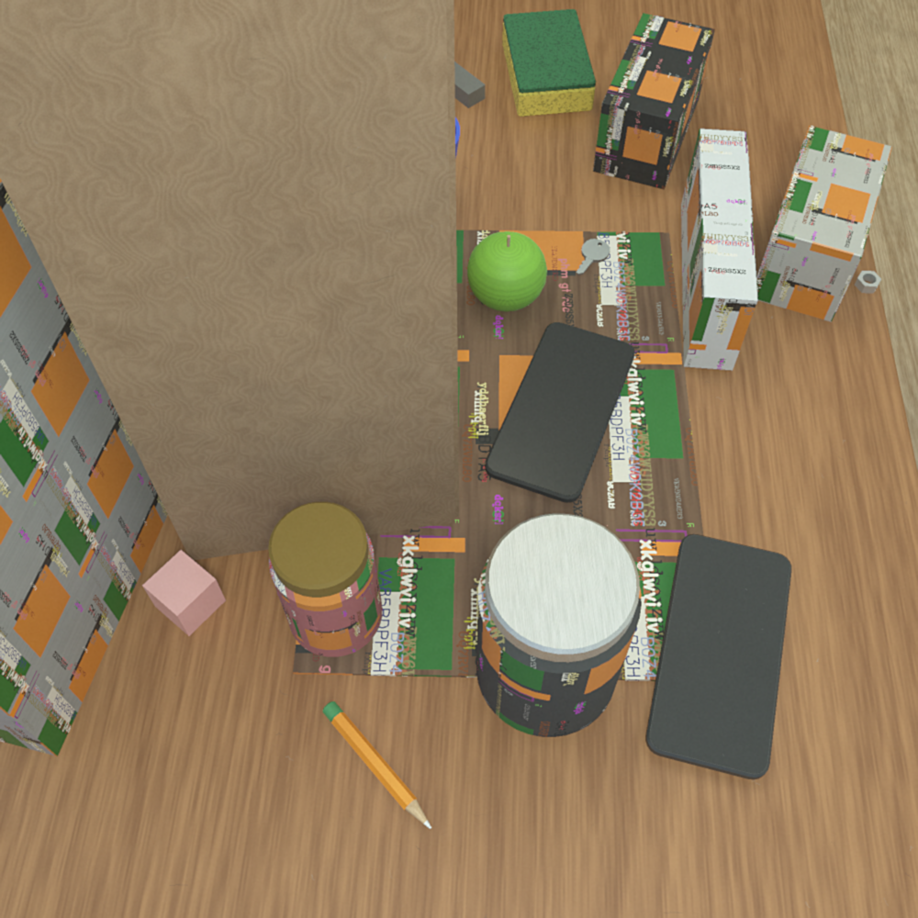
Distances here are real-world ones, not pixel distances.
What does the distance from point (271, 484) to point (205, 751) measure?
16.9 centimetres

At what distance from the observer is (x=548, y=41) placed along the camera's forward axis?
3.115 feet

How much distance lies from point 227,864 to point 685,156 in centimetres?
67.3

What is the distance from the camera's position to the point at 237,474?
62.8 centimetres

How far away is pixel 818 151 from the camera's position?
0.81m

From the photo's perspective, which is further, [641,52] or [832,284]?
[641,52]

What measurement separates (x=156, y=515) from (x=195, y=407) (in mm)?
172

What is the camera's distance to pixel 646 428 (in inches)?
30.08

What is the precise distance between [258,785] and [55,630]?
15.1 cm

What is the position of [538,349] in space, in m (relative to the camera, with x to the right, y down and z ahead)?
(0.060, -0.083, 0.792)

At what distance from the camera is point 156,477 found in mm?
618

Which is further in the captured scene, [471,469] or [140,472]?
[471,469]

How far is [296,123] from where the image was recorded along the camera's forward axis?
1.375ft

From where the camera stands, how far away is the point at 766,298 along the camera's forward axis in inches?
32.44

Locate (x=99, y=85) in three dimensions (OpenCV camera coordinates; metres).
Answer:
(-0.133, -0.139, 0.390)

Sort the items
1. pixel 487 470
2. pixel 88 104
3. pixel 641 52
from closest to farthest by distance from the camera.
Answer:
1. pixel 88 104
2. pixel 487 470
3. pixel 641 52

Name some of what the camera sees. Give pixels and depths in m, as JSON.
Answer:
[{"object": "jar", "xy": [326, 578], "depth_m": 0.587}, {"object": "nut", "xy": [869, 278], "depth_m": 0.837}]

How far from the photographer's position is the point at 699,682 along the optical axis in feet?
2.15
